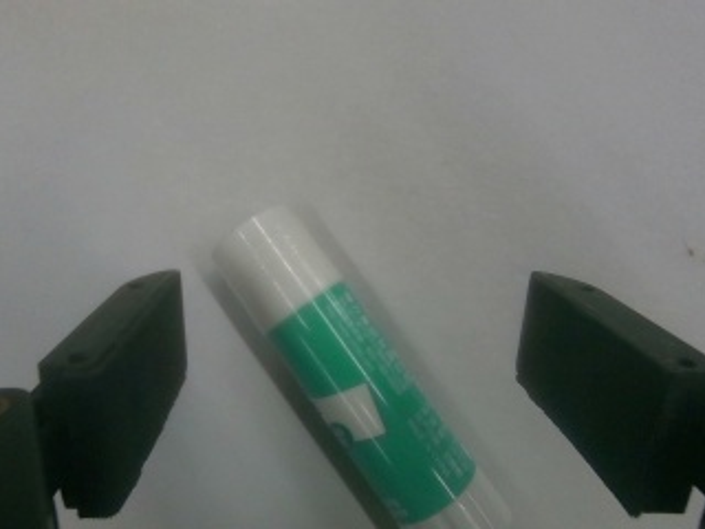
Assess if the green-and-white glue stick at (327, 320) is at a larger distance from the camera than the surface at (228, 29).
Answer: no
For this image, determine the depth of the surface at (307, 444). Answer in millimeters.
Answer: 136
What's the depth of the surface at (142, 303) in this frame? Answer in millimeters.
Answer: 79
